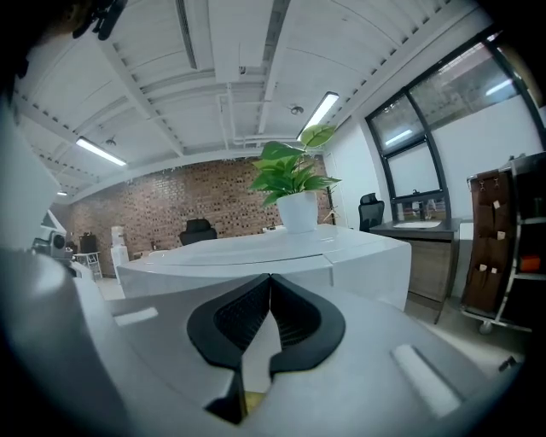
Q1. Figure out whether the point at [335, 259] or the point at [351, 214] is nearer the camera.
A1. the point at [335, 259]

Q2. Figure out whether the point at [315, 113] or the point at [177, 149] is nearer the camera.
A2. the point at [315, 113]

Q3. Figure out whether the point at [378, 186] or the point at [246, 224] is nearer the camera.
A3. the point at [378, 186]

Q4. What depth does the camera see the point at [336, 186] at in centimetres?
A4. about 278 cm

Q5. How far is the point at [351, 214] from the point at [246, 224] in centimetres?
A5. about 224 cm

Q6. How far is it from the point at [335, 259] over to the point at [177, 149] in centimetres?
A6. about 324 cm

